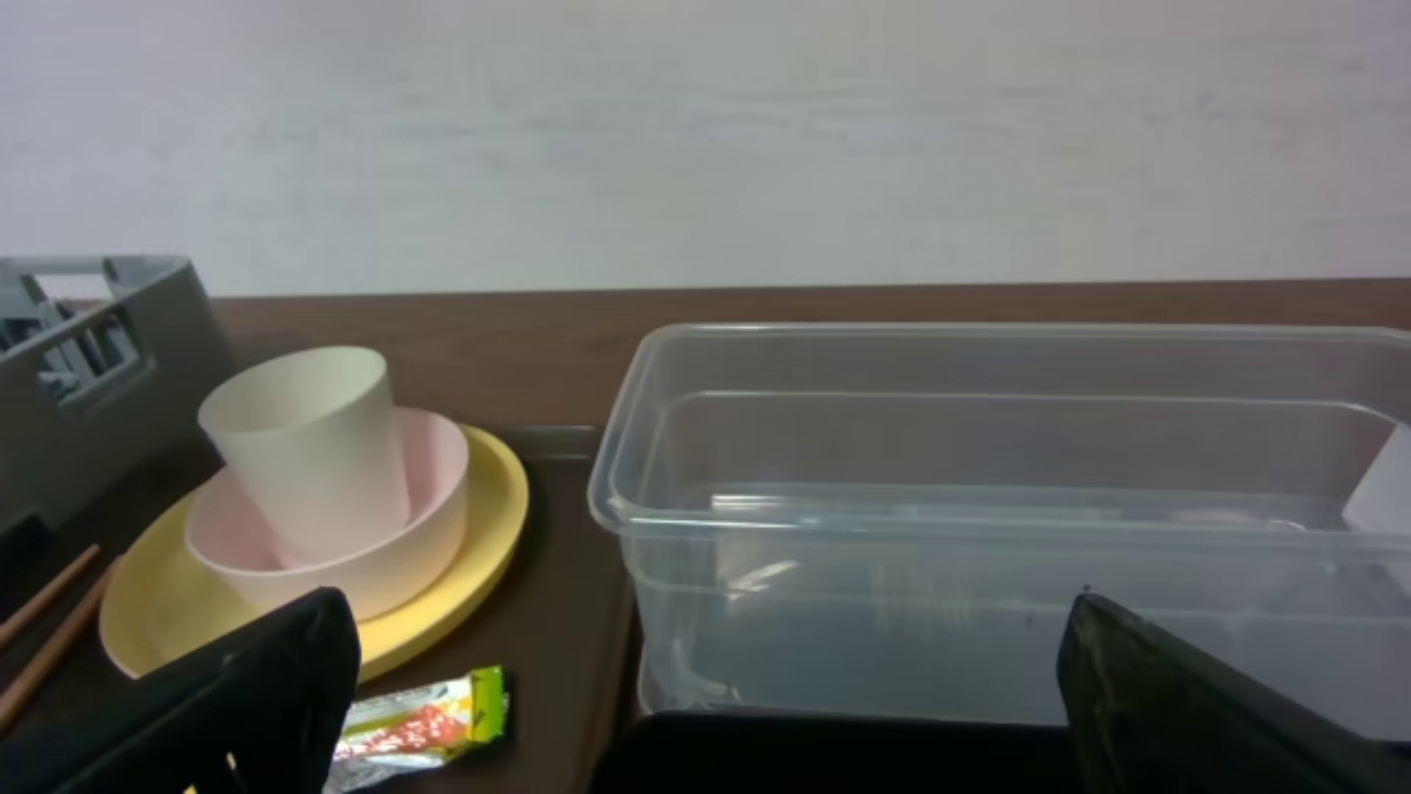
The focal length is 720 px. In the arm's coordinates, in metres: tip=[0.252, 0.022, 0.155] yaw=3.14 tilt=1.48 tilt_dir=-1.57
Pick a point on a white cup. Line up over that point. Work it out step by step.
White cup: pixel (292, 431)
Where the gripper would land: below the image
Offset right in the image ≈ -0.170 m
Offset up in the image ≈ 0.174 m
Image right, in the arm's axes = (cos(yaw), sin(yaw)) = (cos(3.14), sin(3.14)) = (-1.000, 0.002)
Image up, in the arm's axes = (-sin(yaw), cos(yaw)) = (-0.002, -1.000)
Move = offset right · image right + offset up · image up = -0.170 · (-1.000, 0.002) + 0.174 · (-0.002, -1.000) = (0.170, -0.174) m
New position = tip + move = (0.252, 0.022) + (0.170, -0.174) = (0.422, -0.152) m
Distance to move = √(0.170² + (-0.174)²) = 0.243 m
Lined up to begin with (within 0.02 m)? 0.243 ≥ 0.02, so no
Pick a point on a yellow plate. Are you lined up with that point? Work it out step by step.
Yellow plate: pixel (173, 607)
Where the gripper would land: below the image
Offset right in the image ≈ -0.249 m
Offset up in the image ≈ 0.161 m
Image right, in the arm's axes = (cos(yaw), sin(yaw)) = (cos(3.14), sin(3.14)) = (-1.000, 0.002)
Image up, in the arm's axes = (-sin(yaw), cos(yaw)) = (-0.002, -1.000)
Move = offset right · image right + offset up · image up = -0.249 · (-1.000, 0.002) + 0.161 · (-0.002, -1.000) = (0.249, -0.161) m
New position = tip + move = (0.252, 0.022) + (0.249, -0.161) = (0.501, -0.139) m
Distance to move = √(0.249² + (-0.161)²) = 0.297 m
Lined up (within 0.02 m)? 0.297 ≥ 0.02, so no
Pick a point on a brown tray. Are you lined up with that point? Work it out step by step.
Brown tray: pixel (552, 625)
Where the gripper would land: below the image
Offset right in the image ≈ -0.078 m
Offset up in the image ≈ 0.152 m
Image right, in the arm's axes = (cos(yaw), sin(yaw)) = (cos(3.14), sin(3.14)) = (-1.000, 0.002)
Image up, in the arm's axes = (-sin(yaw), cos(yaw)) = (-0.002, -1.000)
Move = offset right · image right + offset up · image up = -0.078 · (-1.000, 0.002) + 0.152 · (-0.002, -1.000) = (0.078, -0.152) m
New position = tip + move = (0.252, 0.022) + (0.078, -0.152) = (0.330, -0.130) m
Distance to move = √(0.078² + (-0.152)²) = 0.171 m
Lined up (within 0.02 m)? 0.171 ≥ 0.02, so no
